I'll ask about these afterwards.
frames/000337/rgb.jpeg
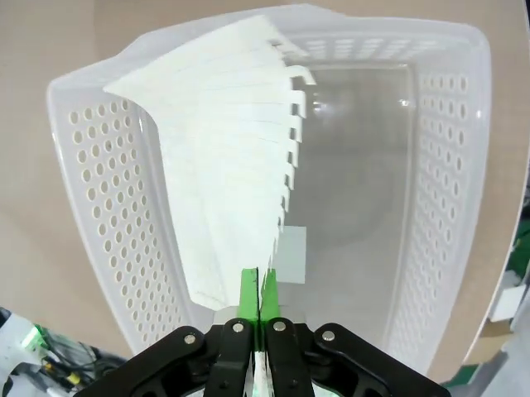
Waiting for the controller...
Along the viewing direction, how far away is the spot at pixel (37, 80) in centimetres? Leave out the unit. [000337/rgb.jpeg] 20.2
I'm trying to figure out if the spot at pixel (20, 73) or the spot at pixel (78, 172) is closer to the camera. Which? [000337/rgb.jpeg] spot at pixel (78, 172)
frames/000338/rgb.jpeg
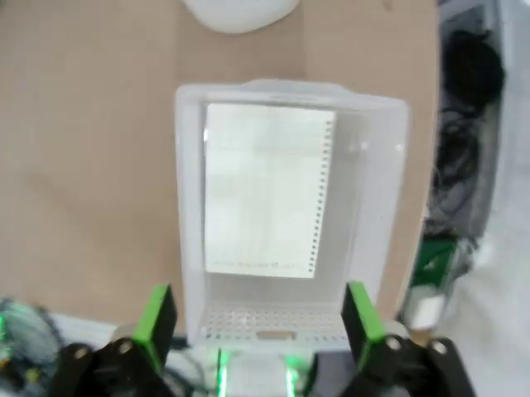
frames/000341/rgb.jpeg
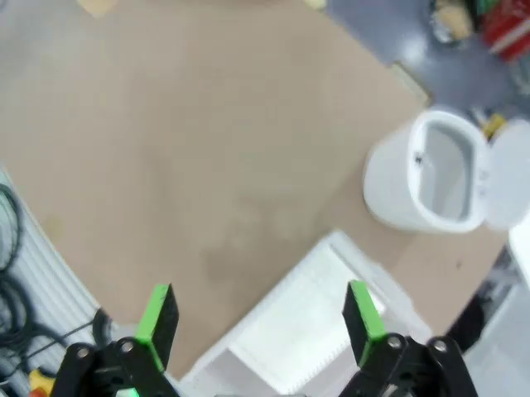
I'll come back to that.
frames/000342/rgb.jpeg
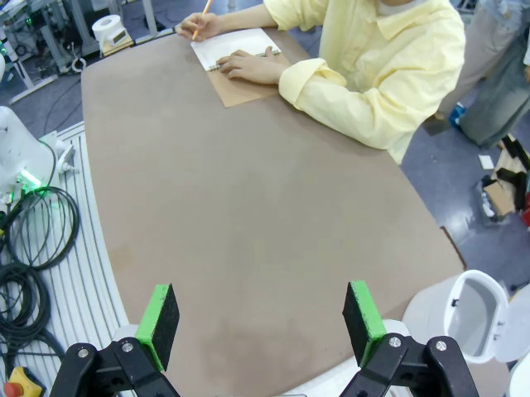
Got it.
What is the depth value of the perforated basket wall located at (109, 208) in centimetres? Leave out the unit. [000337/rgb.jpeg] 17.6
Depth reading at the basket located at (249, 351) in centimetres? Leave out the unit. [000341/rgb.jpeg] 40.9
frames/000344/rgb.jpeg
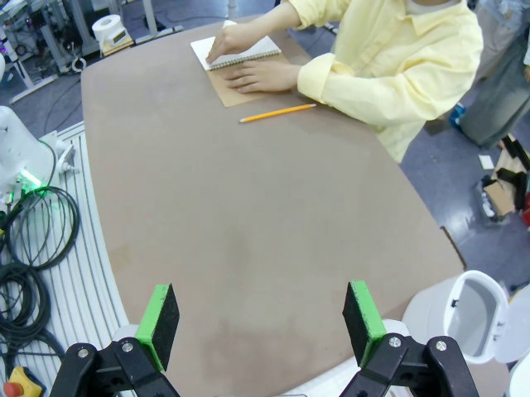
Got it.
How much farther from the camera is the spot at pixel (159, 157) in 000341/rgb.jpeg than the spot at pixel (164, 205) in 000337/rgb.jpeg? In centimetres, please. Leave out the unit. 19.0
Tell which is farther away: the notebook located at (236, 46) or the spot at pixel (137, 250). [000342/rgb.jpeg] notebook located at (236, 46)
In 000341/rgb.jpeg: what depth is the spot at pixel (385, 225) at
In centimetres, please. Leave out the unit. 42.9
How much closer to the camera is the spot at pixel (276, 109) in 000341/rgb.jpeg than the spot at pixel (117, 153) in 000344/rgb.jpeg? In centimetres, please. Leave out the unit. 14.2
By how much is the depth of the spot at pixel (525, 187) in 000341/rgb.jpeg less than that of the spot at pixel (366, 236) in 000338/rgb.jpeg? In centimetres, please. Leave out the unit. 12.0
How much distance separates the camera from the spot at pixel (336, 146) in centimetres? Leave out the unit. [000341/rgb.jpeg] 42.9
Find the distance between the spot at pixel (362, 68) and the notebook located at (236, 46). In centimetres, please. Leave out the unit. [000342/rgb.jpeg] 33.6
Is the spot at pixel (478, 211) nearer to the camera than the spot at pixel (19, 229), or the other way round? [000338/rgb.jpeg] spot at pixel (19, 229)
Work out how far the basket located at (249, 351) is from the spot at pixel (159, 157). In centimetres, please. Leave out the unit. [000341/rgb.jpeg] 31.5
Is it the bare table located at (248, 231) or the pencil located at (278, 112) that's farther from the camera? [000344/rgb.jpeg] pencil
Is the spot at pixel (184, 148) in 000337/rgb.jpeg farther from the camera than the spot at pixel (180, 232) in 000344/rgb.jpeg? no
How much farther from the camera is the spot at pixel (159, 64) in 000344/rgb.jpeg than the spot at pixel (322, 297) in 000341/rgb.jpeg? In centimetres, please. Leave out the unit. 27.1
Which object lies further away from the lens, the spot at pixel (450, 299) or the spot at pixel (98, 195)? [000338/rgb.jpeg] spot at pixel (450, 299)
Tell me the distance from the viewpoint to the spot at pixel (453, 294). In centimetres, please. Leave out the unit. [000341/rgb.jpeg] 43.1
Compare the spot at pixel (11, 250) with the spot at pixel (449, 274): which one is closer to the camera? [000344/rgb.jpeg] spot at pixel (449, 274)
